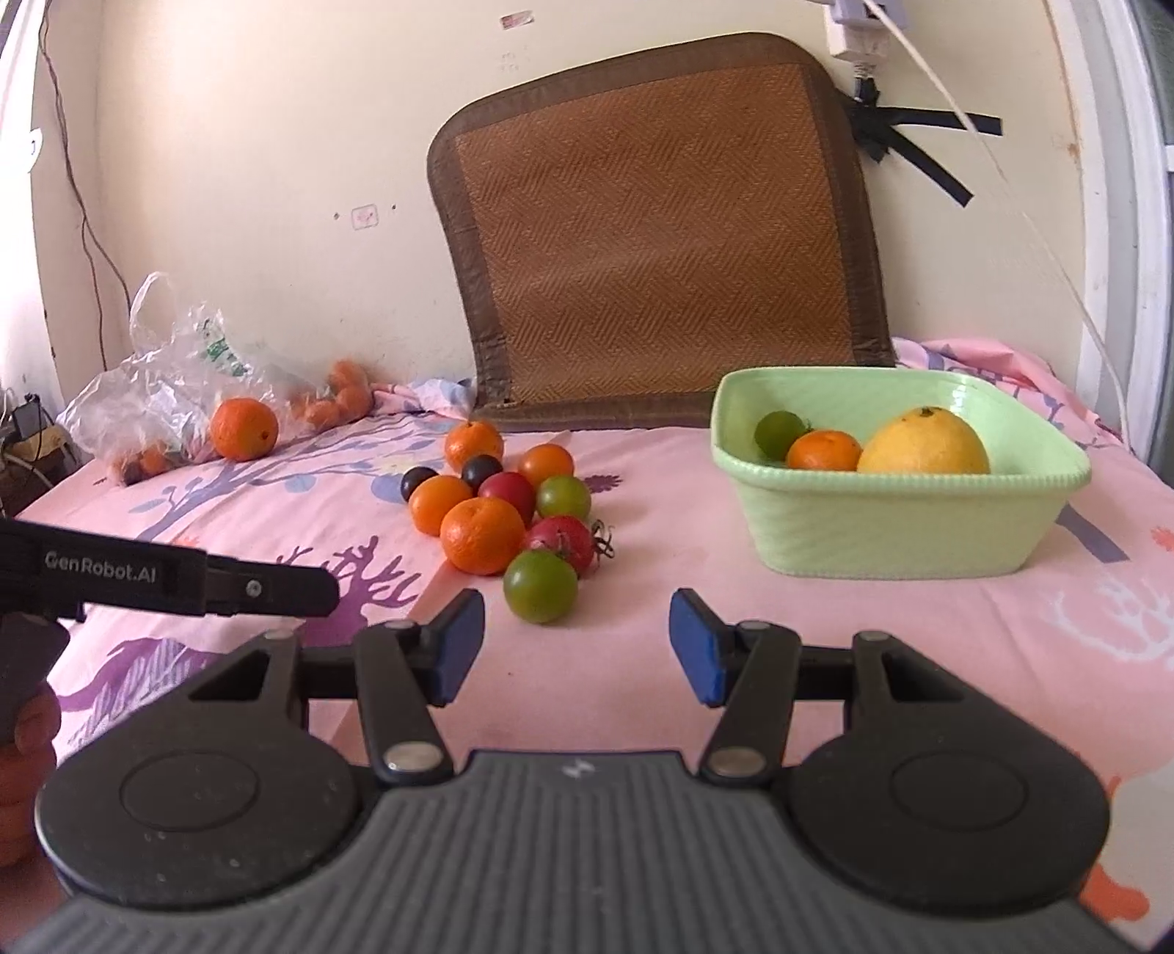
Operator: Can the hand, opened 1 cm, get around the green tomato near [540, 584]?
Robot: no
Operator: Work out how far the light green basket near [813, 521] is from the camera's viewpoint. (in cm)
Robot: 18.7
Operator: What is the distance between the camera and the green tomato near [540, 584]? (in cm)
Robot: 19.8
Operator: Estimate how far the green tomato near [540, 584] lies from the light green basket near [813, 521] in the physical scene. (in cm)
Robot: 10.3
